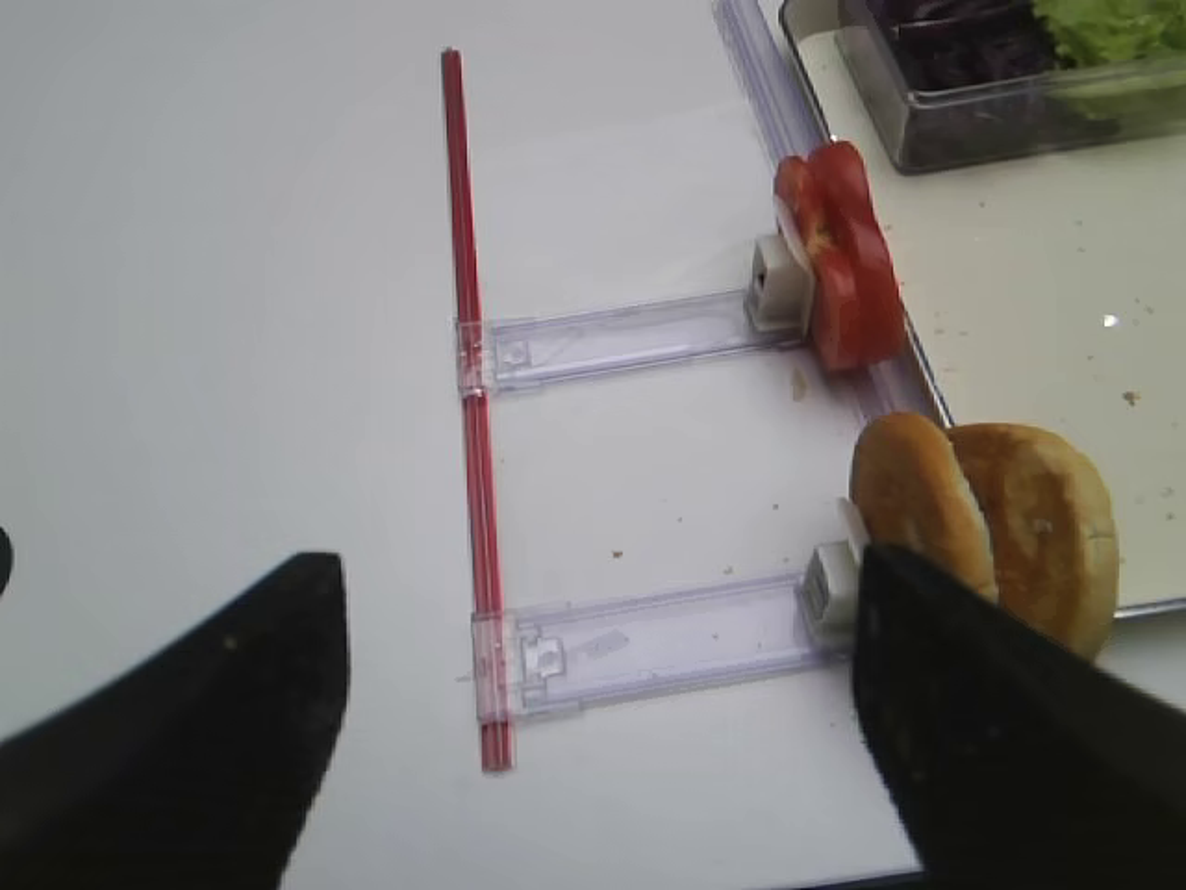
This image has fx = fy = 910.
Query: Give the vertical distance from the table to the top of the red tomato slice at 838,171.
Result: ~7.1 centimeters
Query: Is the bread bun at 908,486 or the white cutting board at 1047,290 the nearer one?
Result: the bread bun
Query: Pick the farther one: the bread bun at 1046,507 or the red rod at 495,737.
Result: the red rod
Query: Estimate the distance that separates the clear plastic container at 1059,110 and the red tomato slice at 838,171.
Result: ~14.7 centimeters
